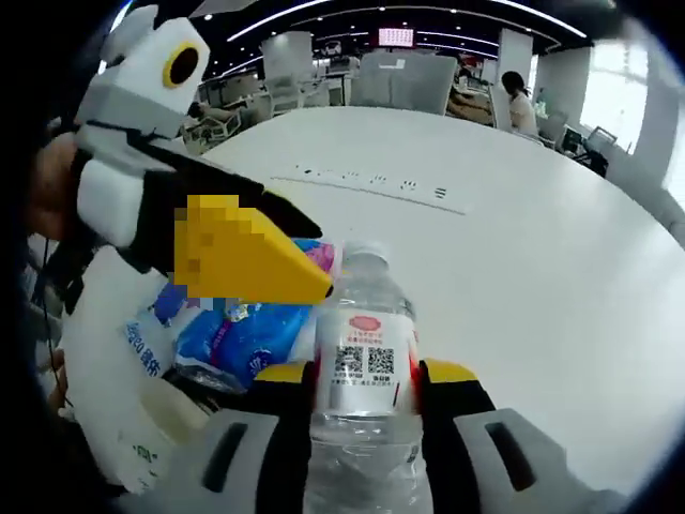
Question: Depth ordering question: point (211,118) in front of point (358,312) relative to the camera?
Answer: Nope.

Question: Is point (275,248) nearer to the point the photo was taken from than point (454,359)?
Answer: Yep.

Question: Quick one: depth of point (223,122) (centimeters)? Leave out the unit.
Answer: 262.3

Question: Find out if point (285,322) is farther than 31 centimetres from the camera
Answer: Nope.

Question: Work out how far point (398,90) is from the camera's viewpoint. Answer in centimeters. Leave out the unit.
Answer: 75.2

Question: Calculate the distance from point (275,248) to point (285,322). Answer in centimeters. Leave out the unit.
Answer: 9.8

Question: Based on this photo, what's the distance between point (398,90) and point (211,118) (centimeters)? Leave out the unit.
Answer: 344.9

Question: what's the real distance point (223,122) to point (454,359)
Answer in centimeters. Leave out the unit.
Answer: 407.8

